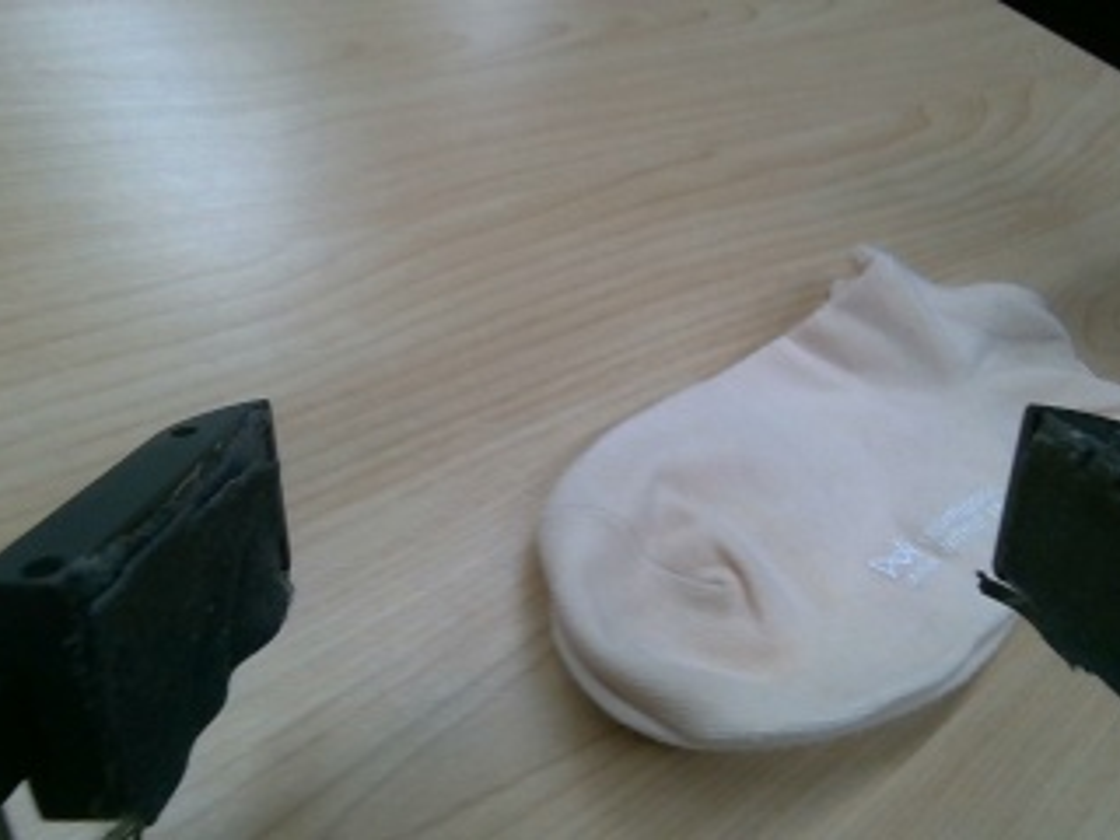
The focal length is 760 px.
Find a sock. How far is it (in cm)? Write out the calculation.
Pixel: (768, 533)
Edge pixels: (707, 381), (986, 661)
Apparent size = sqrt((986 - 707)**2 + (661 - 381)**2) = 395 px
Physical size ~ 8.1 cm
Depth = focal length * physical size / apparent size = 760 * 8.1 / 395 = 15.6 cm
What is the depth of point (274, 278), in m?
0.18
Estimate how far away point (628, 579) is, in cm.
13.2
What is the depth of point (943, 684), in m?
0.14
